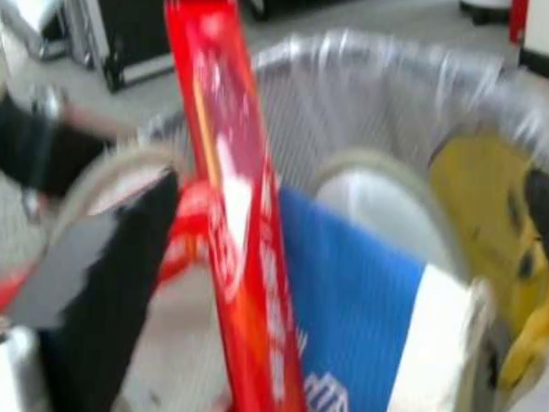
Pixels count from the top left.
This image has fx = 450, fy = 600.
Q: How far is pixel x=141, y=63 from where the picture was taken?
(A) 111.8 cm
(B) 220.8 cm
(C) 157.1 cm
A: C
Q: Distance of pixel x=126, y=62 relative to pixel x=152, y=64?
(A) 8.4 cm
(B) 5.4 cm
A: A
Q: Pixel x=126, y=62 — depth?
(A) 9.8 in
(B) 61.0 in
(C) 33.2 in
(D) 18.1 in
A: B
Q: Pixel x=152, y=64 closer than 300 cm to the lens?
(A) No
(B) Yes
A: B
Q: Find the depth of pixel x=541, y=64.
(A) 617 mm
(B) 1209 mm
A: B
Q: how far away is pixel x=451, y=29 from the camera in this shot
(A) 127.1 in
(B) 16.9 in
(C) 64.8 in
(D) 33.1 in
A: C
